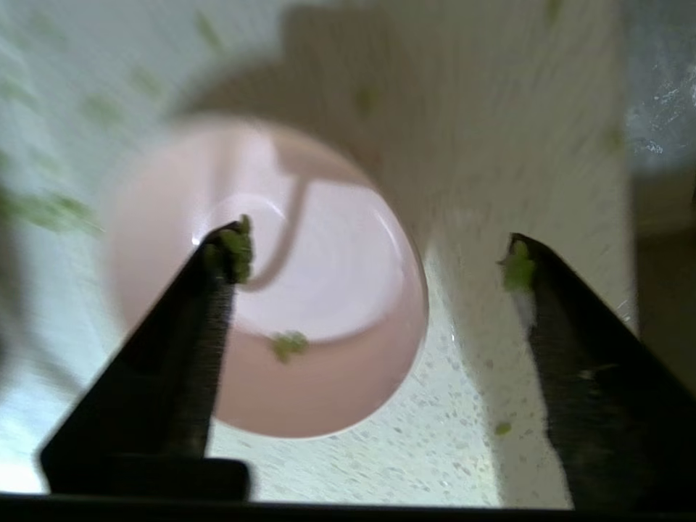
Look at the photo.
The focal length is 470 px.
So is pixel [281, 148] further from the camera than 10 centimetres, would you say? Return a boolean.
True

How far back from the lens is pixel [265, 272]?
20.7 centimetres

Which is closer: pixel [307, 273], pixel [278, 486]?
Pixel [307, 273]

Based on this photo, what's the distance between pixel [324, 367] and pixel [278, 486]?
8.9 centimetres

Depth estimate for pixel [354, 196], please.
18.5 centimetres

